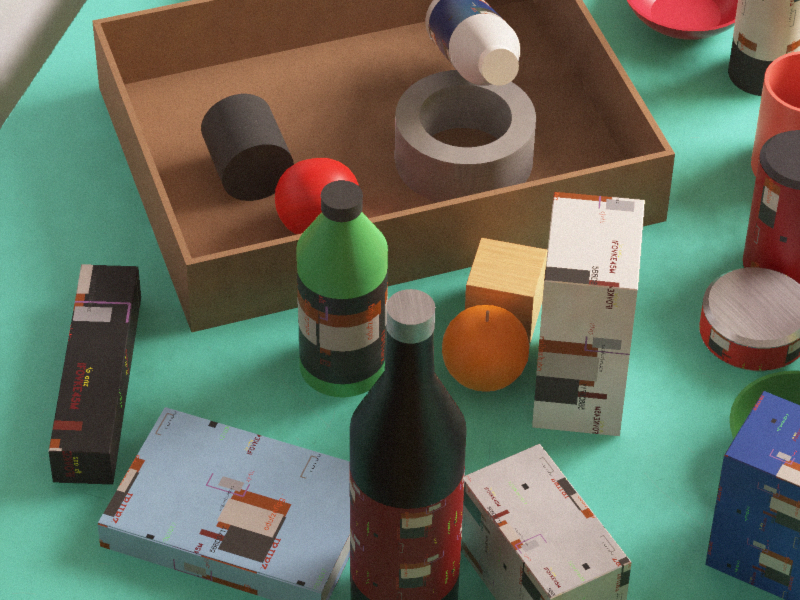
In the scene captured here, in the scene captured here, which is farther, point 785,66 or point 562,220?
point 785,66

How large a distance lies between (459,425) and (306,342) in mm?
278

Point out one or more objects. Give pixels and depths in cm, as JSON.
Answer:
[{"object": "bottle", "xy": [342, 295], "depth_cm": 175.5}]

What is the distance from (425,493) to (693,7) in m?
0.745

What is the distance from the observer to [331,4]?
6.847 feet

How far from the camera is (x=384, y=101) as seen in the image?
206.3 cm

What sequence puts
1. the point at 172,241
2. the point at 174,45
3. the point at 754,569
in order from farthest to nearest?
the point at 174,45 > the point at 172,241 > the point at 754,569

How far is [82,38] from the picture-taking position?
2.120 metres

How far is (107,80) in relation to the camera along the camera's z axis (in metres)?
2.014

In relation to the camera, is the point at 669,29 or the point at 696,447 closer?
the point at 696,447

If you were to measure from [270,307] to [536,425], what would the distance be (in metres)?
0.234

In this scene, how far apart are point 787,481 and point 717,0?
658 mm

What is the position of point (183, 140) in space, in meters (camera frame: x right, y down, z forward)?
(-0.181, -0.133, 2.027)

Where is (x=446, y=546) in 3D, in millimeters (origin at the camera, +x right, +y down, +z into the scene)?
(31, 165, 1620)

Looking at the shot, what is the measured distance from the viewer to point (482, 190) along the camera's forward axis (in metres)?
1.965

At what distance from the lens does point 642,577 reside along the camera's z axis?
1723 mm

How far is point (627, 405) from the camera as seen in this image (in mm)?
1835

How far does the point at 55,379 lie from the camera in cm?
184.6
